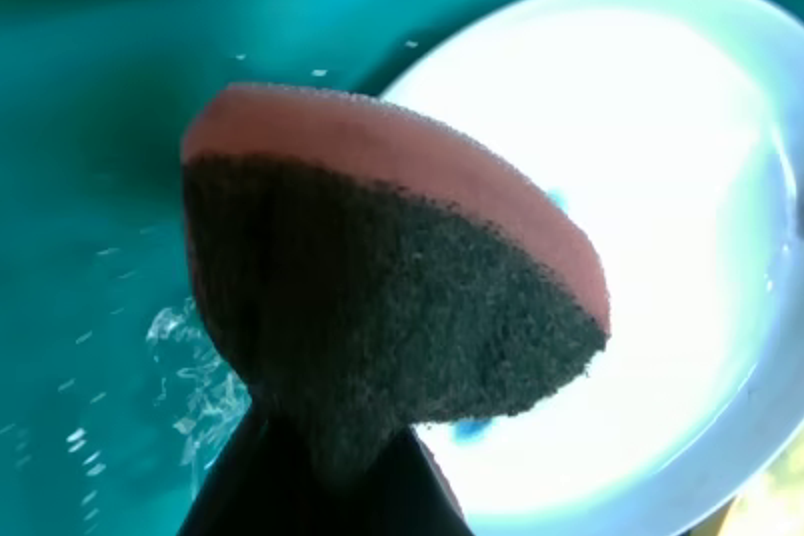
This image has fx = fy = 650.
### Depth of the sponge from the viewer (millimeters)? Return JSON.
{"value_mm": 69}

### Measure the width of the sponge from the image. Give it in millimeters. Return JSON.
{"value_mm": 40}

